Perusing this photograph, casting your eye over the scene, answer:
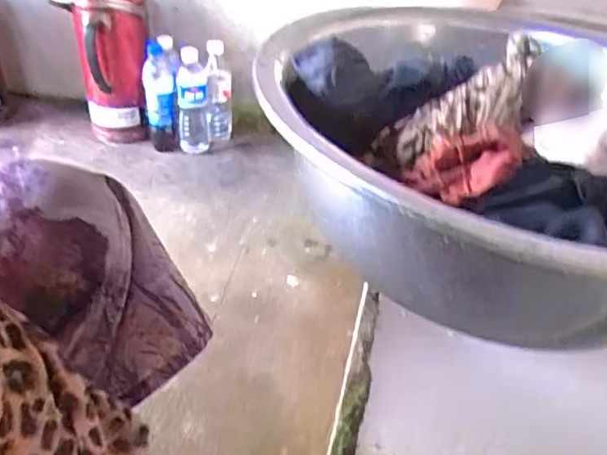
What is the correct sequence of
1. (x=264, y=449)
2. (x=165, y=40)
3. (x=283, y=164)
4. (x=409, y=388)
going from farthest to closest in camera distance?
(x=165, y=40), (x=283, y=164), (x=264, y=449), (x=409, y=388)

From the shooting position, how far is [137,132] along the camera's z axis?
133.2 cm

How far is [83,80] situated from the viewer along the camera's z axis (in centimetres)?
131.3

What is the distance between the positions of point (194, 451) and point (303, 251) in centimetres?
43.1

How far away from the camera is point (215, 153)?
1326mm

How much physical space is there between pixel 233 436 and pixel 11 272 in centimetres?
51.9

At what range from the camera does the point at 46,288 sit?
0.344m

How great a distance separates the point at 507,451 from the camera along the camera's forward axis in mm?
564

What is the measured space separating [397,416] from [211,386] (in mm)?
322

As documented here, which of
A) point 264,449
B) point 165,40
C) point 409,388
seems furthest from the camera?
point 165,40

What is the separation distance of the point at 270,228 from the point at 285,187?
0.286ft

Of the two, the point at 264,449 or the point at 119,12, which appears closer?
the point at 264,449

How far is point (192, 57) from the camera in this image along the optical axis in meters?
1.272

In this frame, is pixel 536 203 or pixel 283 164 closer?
pixel 536 203

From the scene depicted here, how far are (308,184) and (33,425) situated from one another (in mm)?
212

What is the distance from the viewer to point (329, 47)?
45.1cm

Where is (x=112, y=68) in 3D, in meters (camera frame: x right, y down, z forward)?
(-0.400, -0.334, 1.231)

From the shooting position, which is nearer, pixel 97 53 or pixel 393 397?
pixel 393 397

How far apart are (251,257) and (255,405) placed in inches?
14.37

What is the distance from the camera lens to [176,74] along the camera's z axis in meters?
1.221

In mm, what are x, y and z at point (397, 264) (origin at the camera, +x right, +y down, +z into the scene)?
(60, 24, 379)

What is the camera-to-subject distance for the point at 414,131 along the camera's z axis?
17.46 inches

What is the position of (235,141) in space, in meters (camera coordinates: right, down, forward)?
(-0.156, -0.198, 1.347)
